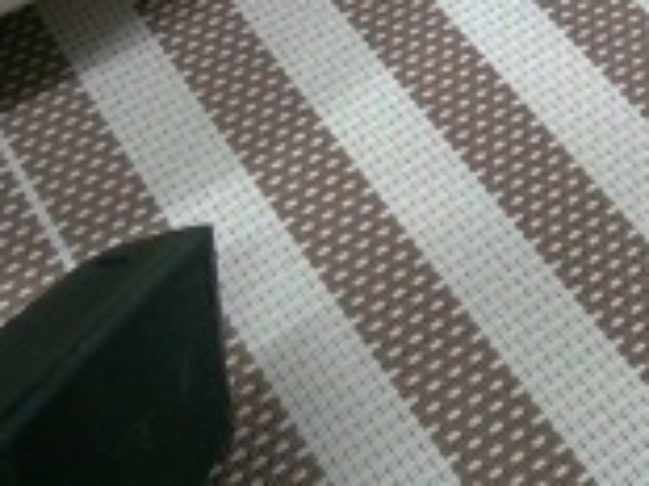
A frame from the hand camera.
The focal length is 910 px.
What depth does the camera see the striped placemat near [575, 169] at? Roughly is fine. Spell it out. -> eleven centimetres
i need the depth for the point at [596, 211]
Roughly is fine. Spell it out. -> eleven centimetres
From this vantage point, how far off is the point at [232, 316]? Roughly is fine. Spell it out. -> eleven centimetres
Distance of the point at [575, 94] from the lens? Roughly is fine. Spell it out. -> eleven centimetres
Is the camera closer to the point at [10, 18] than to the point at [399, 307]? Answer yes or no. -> no
